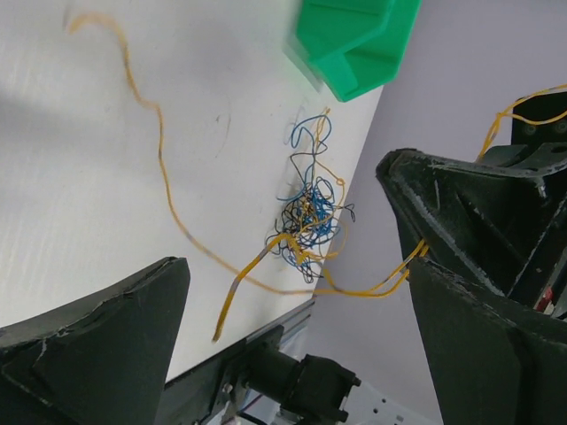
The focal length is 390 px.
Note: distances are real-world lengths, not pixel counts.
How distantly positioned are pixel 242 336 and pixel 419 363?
442 millimetres

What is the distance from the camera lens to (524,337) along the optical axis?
0.229ft

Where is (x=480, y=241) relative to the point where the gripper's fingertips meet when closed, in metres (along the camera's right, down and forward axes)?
(0.085, -0.007, 0.021)

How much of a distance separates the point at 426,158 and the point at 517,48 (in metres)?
0.707

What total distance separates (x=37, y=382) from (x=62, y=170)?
14.1cm

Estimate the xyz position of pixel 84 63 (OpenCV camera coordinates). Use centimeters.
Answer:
(-9.0, -6.7, 17.7)

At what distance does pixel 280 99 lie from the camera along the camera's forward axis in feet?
1.192

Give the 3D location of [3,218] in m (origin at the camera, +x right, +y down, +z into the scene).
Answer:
(-0.118, 0.003, 0.166)

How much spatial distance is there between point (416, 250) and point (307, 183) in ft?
1.137

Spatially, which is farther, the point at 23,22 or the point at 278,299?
the point at 278,299

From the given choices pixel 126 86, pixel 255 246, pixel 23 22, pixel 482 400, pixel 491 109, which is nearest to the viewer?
pixel 482 400

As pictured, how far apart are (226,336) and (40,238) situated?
284 millimetres

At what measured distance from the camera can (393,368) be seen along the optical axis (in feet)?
2.499

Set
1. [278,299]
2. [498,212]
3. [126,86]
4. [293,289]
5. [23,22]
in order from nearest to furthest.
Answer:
1. [23,22]
2. [498,212]
3. [126,86]
4. [278,299]
5. [293,289]

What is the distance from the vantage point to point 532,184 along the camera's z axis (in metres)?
0.177

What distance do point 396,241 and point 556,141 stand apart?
55.2 centimetres

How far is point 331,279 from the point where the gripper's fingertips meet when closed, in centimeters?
67.3

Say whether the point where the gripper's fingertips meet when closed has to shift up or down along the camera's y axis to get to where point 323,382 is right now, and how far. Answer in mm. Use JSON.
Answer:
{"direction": "down", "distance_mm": 199}

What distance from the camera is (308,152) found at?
1.563ft

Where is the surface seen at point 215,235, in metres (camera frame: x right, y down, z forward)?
(-0.058, 0.021, 0.337)

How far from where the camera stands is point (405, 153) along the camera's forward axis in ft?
0.492

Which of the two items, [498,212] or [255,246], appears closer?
[498,212]

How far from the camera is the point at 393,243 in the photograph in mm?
765

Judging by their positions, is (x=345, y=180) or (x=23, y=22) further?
(x=345, y=180)

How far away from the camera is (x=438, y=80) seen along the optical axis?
726 mm

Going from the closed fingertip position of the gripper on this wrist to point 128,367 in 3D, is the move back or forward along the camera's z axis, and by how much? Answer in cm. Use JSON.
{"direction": "back", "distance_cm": 4.8}

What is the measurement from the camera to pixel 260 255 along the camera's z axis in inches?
17.58
